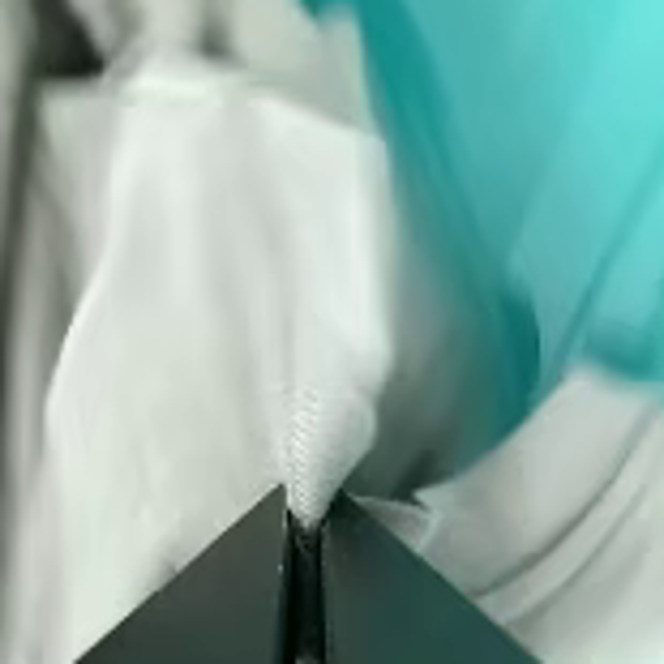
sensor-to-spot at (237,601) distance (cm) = 11.8
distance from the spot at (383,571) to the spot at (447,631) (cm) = 1.8
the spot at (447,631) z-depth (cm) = 11.4
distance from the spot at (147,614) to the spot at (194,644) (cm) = 1.1
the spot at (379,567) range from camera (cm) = 13.2
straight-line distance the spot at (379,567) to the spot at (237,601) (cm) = 2.3
